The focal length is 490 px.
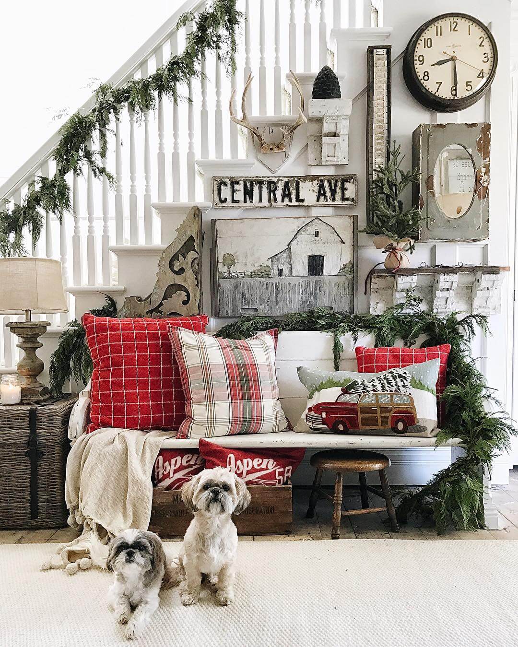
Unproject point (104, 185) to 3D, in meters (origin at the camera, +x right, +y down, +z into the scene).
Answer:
(-0.91, -0.82, 2.92)

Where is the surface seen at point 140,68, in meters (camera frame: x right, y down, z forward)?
(-0.70, -1.50, 2.90)

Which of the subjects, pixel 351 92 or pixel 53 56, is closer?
pixel 351 92

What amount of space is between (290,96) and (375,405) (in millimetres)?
1810

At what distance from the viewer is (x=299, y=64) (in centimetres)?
293

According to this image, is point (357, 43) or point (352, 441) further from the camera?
point (357, 43)

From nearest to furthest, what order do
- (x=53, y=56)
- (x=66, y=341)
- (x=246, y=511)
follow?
1. (x=246, y=511)
2. (x=66, y=341)
3. (x=53, y=56)

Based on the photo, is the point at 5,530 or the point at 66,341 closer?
the point at 5,530

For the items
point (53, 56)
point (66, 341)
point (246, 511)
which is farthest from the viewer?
point (53, 56)

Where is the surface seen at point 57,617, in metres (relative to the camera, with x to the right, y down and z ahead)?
(-0.66, 0.96, 1.62)

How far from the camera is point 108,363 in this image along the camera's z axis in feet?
7.93

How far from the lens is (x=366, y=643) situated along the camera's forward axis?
146cm

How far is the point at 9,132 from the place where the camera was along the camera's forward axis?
3.42m

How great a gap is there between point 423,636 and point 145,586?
0.86 m

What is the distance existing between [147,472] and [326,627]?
98 centimetres

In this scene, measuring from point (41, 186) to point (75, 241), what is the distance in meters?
0.37

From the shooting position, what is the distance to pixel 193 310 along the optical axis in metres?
2.74

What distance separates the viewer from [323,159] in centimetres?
281

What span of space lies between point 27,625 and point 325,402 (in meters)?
1.42

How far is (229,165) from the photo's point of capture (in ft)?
9.25

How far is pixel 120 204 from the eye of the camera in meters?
2.90

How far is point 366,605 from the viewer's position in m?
1.65

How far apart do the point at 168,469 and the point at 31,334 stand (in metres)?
1.01
